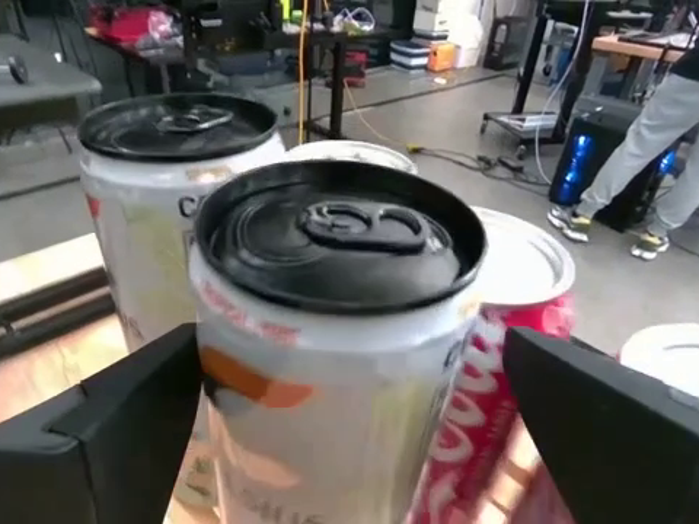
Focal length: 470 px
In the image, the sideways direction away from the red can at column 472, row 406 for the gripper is left.
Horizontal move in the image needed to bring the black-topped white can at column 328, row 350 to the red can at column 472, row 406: right.
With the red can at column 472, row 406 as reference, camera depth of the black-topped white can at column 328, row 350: closer.
